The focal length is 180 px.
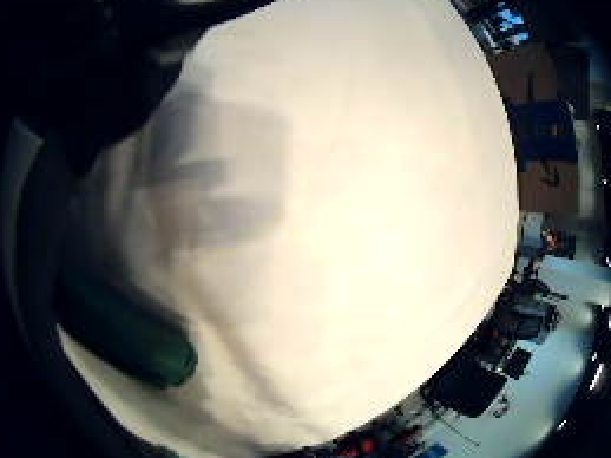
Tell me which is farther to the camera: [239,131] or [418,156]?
[418,156]

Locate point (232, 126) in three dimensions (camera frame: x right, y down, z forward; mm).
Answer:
(-50, -68, 107)

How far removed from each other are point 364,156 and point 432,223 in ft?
0.37

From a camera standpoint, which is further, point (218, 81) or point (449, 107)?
point (449, 107)

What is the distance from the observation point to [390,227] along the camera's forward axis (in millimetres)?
158

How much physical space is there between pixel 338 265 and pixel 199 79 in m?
0.18

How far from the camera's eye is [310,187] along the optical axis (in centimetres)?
13.1

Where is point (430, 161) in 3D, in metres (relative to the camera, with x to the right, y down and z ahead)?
(0.128, -0.069, 0.155)

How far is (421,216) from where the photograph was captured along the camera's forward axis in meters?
0.17

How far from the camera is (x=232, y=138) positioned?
0.11 m

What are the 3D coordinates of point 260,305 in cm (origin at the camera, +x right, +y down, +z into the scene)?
(-3.7, 6.3, 14.2)

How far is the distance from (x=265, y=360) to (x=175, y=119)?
8.73 inches

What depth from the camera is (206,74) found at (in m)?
0.09

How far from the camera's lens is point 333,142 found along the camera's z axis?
0.13 m

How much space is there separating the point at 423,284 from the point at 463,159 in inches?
6.56

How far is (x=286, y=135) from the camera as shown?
11.9 centimetres

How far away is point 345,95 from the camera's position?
12.2cm

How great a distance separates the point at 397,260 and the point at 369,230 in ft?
0.17

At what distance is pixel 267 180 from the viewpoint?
0.12 meters

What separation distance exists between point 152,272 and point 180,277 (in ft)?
0.08

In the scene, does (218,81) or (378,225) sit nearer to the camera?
(218,81)
